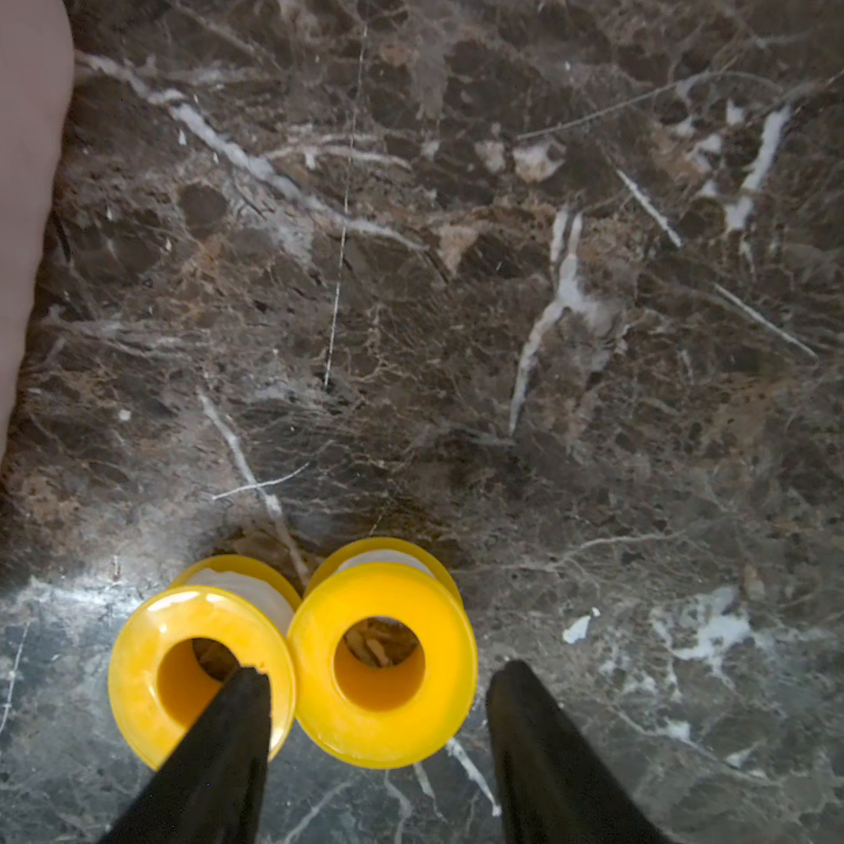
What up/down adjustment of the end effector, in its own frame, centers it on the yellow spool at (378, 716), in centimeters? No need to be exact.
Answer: 5 cm down
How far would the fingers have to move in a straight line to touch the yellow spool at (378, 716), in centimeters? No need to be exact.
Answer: 6 cm
